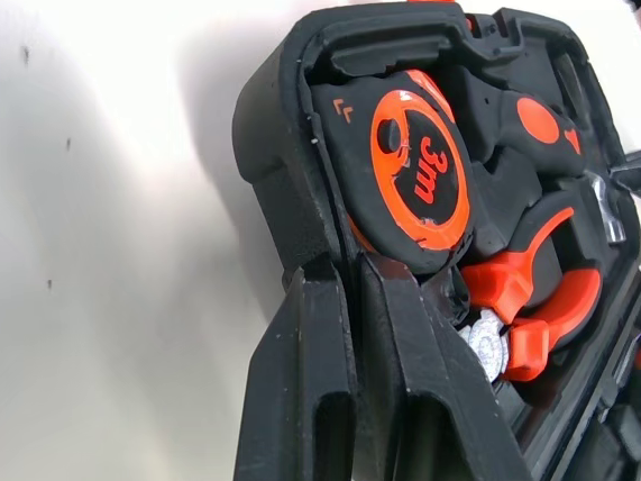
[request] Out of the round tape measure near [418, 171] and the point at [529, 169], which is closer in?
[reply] the round tape measure near [418, 171]
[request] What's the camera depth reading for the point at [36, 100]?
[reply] approx. 0.103 m
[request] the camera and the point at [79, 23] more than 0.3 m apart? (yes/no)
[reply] no
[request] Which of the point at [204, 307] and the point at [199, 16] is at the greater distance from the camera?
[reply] the point at [199, 16]
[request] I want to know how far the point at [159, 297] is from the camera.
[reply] approx. 0.107 m
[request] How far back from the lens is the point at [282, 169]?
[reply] approx. 0.100 m
